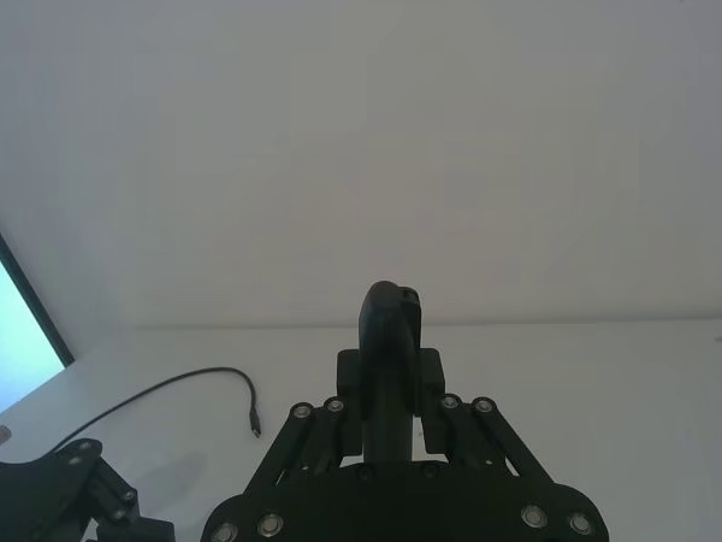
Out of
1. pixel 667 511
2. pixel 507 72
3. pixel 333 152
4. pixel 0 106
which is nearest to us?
pixel 667 511

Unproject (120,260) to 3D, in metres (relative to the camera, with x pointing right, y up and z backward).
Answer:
(-0.368, 0.016, -0.727)

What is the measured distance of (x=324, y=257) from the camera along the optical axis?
2.043 feet

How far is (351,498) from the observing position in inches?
4.13

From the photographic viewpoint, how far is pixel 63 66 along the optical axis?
579 millimetres

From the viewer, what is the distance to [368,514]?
10.0 cm

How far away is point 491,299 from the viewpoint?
0.585m

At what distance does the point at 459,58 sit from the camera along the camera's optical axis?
44.8cm

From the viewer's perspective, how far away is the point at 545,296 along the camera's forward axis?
562 mm

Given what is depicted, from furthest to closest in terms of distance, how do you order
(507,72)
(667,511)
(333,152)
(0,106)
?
1. (0,106)
2. (333,152)
3. (507,72)
4. (667,511)

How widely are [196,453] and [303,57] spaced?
439mm

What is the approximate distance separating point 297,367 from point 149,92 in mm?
381

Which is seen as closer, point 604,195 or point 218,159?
point 604,195

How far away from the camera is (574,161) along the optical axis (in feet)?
1.544

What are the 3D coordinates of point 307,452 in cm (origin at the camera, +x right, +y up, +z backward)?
(-1.5, -5.1, -13.4)

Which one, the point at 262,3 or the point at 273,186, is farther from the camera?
the point at 273,186

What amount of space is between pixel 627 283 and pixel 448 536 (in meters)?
0.517

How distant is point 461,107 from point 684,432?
1.169ft

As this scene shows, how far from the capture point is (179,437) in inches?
21.47

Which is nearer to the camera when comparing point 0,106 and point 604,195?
point 604,195

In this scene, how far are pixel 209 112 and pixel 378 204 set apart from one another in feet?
0.741

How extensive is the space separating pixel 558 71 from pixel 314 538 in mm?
455

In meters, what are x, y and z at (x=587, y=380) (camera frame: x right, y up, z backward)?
(0.227, -0.109, -0.467)
